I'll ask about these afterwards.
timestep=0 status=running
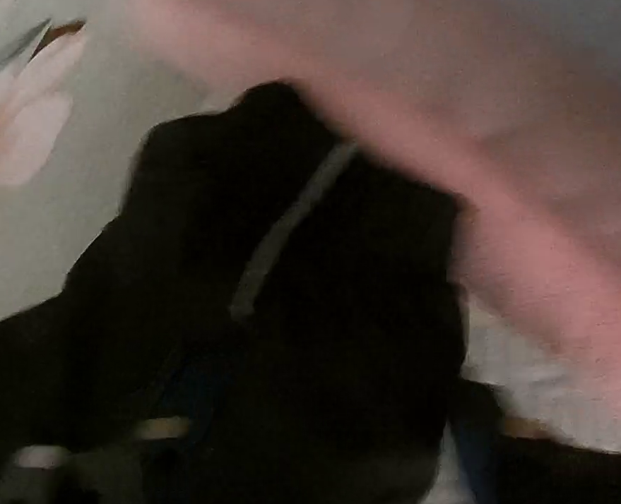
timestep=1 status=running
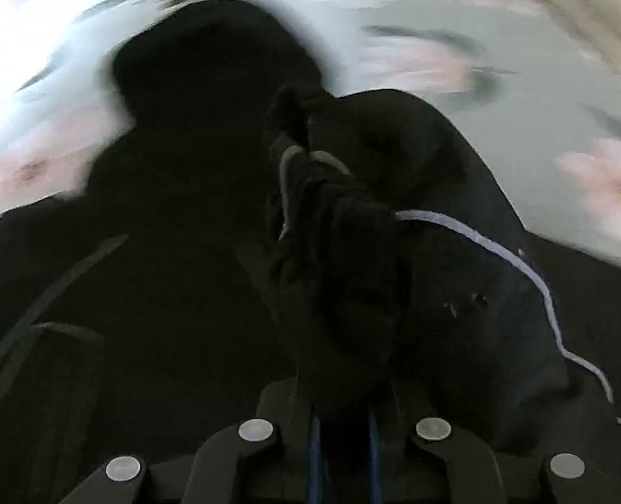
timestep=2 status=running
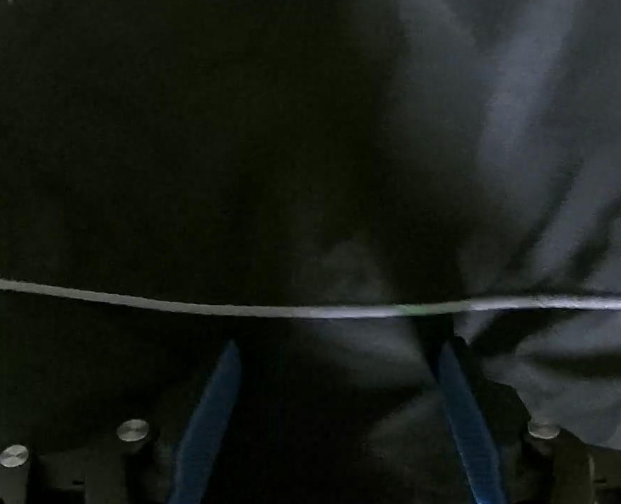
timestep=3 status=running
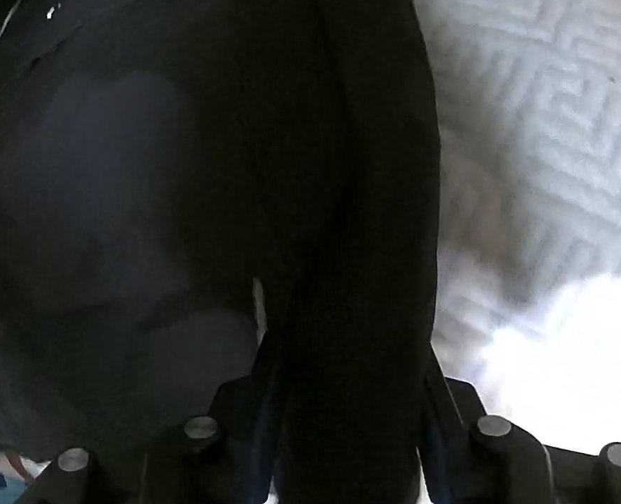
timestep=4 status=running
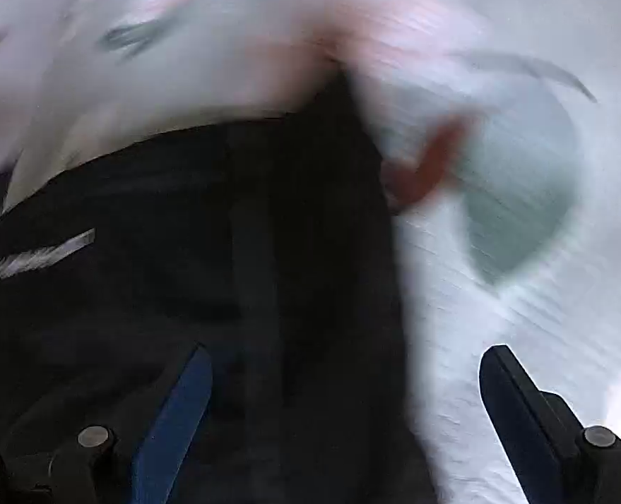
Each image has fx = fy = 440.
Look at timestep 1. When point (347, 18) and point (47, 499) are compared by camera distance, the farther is point (347, 18).
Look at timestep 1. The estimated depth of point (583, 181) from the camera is 48.5 centimeters.
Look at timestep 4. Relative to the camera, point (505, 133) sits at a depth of 21.0 centimeters.
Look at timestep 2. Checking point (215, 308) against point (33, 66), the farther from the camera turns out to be point (33, 66).
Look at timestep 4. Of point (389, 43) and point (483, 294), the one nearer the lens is point (483, 294).
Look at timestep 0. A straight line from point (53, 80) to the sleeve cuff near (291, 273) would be 33.0 centimeters long.
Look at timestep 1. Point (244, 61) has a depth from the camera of 45.6 centimeters.
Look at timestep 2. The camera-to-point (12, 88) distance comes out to 14.5 centimeters.
